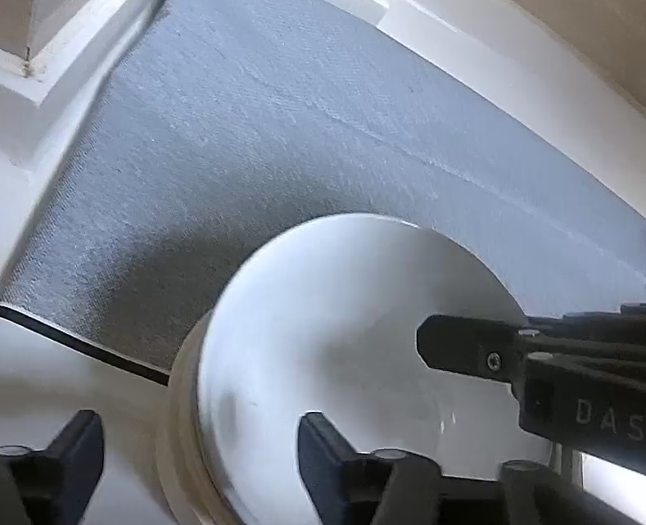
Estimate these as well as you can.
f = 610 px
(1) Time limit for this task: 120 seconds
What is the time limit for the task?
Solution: The time limit is 120 seconds.
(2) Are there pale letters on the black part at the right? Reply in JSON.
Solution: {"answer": "yes"}
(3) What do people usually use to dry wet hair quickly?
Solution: A hair dryer
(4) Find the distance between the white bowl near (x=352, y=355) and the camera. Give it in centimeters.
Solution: Roughly 19.1 centimetres.
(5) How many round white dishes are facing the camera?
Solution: There is one round white dish facing the camera.
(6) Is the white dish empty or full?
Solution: The white dish is empty.
